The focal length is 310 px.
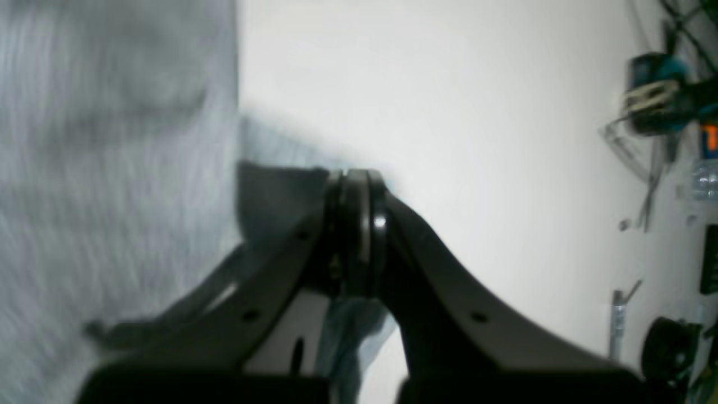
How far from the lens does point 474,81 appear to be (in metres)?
0.206

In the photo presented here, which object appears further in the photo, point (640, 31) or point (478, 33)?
point (640, 31)

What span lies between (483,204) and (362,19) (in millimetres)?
141

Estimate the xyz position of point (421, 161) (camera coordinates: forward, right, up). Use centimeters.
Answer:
(18.7, 3.7, 2.5)

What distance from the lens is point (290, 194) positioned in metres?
0.144

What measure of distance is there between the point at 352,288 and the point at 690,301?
2.080 feet

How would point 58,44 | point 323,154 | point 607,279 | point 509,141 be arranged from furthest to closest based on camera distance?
point 607,279
point 509,141
point 323,154
point 58,44

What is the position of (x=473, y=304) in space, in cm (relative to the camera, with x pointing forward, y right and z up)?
(6.1, 2.2, -2.0)

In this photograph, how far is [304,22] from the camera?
0.147 meters

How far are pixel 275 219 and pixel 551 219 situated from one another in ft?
0.770

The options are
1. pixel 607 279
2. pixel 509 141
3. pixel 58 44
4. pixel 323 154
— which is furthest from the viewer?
pixel 607 279

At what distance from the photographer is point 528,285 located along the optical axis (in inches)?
9.81

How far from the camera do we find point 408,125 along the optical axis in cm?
18.1

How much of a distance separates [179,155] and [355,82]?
0.092 metres

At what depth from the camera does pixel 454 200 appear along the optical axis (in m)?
0.203

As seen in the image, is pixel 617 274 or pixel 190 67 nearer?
pixel 190 67

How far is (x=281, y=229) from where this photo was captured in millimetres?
142

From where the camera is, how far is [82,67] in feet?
0.341

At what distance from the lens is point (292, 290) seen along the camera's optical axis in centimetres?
6.5

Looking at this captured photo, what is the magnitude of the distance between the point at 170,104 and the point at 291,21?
0.223 ft

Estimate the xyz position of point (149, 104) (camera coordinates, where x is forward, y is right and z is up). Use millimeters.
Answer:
(114, -79, 37)

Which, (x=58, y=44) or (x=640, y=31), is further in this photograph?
(x=640, y=31)

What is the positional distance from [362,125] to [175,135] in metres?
0.088
